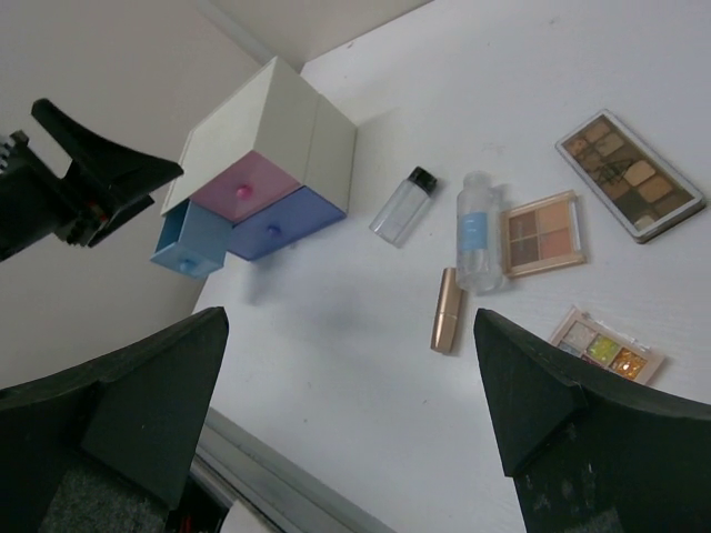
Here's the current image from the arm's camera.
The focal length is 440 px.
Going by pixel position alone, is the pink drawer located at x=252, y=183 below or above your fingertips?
The pink drawer located at x=252, y=183 appears above the fingertips in the photo.

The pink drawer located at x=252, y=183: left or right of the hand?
Left, judging by the image.

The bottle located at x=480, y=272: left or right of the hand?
Right, judging by the image.

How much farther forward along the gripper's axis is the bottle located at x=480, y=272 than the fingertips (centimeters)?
I'd say 15.8 cm.

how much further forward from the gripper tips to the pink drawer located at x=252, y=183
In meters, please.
Approx. 0.354 m.

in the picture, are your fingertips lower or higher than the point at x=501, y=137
The fingertips are lower in the picture.

